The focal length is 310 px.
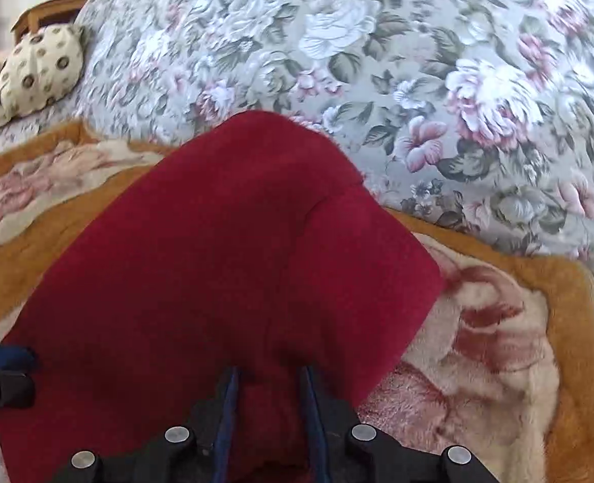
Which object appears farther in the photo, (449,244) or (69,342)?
(449,244)

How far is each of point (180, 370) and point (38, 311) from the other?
101 millimetres

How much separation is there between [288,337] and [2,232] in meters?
0.38

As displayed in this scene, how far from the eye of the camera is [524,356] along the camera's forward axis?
17.0 cm

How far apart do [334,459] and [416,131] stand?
346 millimetres

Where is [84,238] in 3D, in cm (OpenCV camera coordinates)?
(-12.5, -0.6, 15.7)

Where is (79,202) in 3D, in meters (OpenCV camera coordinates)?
(-0.266, -0.060, 0.322)

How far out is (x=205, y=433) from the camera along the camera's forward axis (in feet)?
0.23

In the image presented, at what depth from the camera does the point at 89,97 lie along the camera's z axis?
57.9 centimetres

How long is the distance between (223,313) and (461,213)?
298 mm

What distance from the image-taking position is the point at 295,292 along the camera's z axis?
135 mm

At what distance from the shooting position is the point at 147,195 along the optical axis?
17.2 cm

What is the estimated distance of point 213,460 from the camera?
61mm

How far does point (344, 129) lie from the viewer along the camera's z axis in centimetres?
36.6

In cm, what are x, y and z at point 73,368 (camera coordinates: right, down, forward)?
(-10.9, 5.8, 11.6)

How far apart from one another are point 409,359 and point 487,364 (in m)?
0.06

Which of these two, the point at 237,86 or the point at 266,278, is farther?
the point at 237,86

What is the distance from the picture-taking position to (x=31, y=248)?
0.790 feet

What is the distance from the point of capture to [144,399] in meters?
0.11

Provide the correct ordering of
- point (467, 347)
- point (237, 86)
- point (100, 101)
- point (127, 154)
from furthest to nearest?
point (100, 101) > point (127, 154) > point (237, 86) > point (467, 347)

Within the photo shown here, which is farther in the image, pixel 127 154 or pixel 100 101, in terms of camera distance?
pixel 100 101

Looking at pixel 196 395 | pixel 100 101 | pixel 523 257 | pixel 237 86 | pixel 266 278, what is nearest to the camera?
pixel 196 395

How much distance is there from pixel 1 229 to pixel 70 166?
21.0cm
